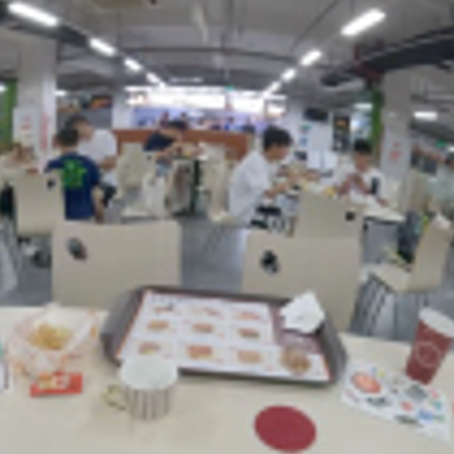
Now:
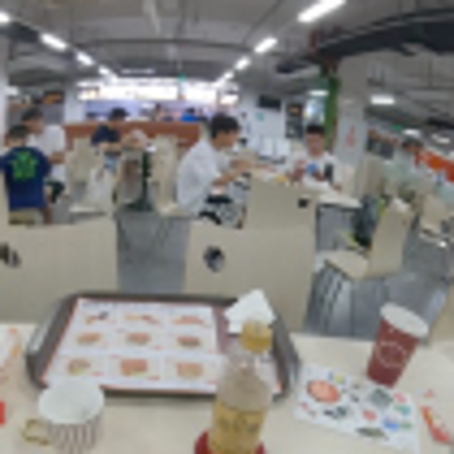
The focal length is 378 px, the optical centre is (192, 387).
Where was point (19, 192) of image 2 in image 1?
[70, 196]
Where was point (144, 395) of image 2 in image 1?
[209, 376]
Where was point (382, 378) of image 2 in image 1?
[419, 375]
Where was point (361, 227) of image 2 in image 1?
[404, 241]
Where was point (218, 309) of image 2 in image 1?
[273, 307]
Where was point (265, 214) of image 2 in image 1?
[315, 224]
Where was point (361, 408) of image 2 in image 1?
[399, 399]
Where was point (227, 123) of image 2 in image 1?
[279, 136]
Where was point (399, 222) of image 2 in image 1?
[442, 238]
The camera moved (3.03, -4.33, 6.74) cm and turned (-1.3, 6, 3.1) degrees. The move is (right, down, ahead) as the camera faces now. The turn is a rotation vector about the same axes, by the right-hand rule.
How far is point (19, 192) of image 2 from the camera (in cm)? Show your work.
Same point in image 1: (70, 196)
Lens distortion: too large to triangulate
Estimated depth ~ 199.3 cm
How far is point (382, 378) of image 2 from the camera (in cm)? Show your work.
Same point in image 1: (419, 375)
Lens distortion: too large to triangulate
Estimated depth ~ 60.7 cm
